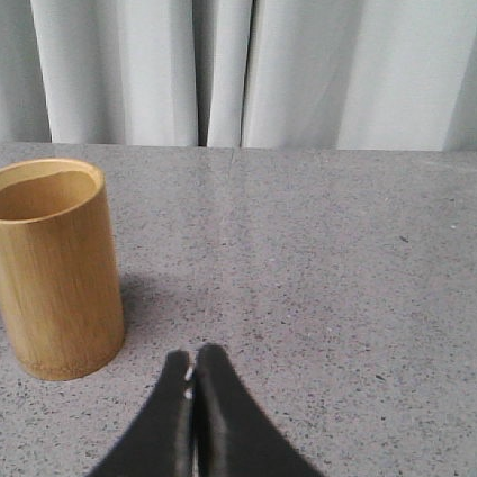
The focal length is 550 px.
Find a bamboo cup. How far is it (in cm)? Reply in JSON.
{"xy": [42, 241], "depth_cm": 31.1}
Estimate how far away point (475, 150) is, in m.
0.687
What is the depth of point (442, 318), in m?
0.416
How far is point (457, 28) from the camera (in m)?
0.580
